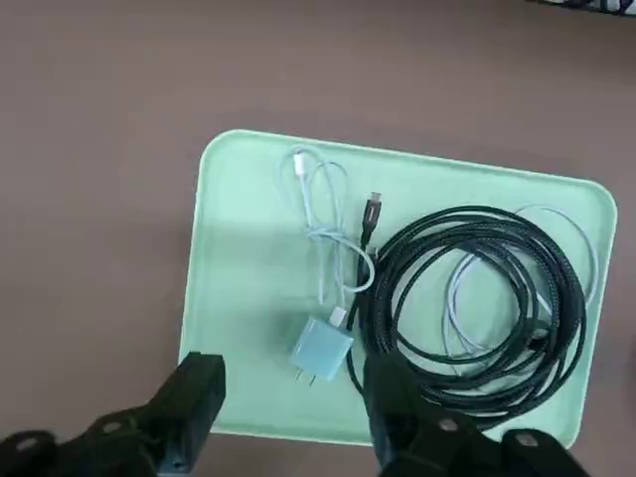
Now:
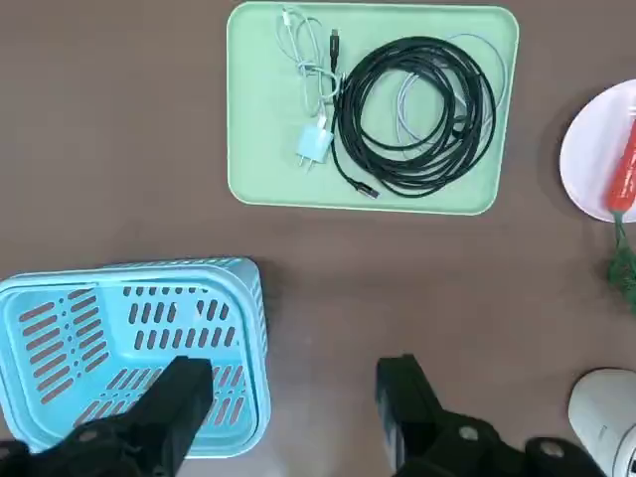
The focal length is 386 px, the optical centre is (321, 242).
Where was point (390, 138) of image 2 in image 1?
[433, 342]
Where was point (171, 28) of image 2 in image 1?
[109, 152]
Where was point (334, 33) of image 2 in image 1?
[374, 198]
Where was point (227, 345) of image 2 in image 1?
out of view
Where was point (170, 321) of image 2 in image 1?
out of view
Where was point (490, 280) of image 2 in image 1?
out of view
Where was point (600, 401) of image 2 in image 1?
out of view
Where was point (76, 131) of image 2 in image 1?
out of view
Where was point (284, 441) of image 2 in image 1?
out of view
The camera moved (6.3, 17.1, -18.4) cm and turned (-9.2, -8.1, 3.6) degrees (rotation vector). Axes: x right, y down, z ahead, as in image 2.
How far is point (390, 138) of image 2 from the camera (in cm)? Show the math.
In image 1: (433, 342)
Lens distortion: small
Corrected for the turn = (433, 342) rotated by (9.2, 8.1, -3.6) degrees = (496, 272)
Shift in y = 272 - 138 = 134 px
Pixels from centre = 272 - 242 = 30 px
Depth = (focal length * move down - pixels from centre * move ahead) / shift = (386 * 17.1 - 30 * (-18.4)) / 134 = (6600.6 - (-552)) / 134 = 7152.6 / 134 = 53.4 cm
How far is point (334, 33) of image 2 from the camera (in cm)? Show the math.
In image 1: (374, 198)
Lens distortion: small
Corrected for the turn = (374, 198) rotated by (9.2, 8.1, -3.6) degrees = (429, 126)
Shift in x = 429 - 334 = 95 px
Pixels from centre = 429 - 321 = 108 px
Depth = (focal length * move right - pixels from centre * move ahead) / shift = (386 * 6.3 - 108 * (-18.4)) / 95 = (2431.8 - (-1987.2)) / 95 = 4419 / 95 = 46.5 cm
